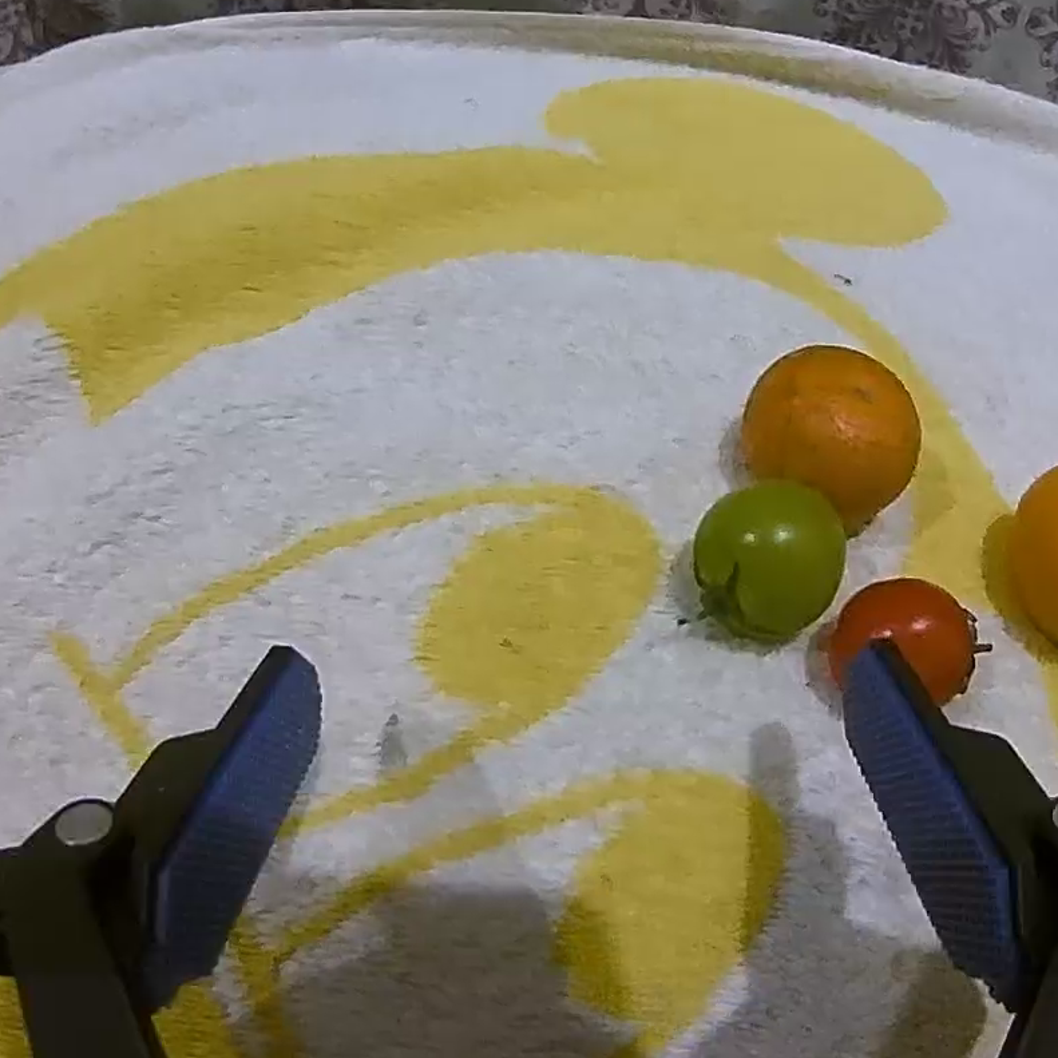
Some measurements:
[request] To get to the small red tomato located at (935,636) in this view, which way must the green tomato located at (772,539) slide, left or right?
[reply] right
[request] Is the green tomato located at (772,539) narrow enough for fingers limited to a 4 cm opening? Answer yes or no.
[reply] Yes
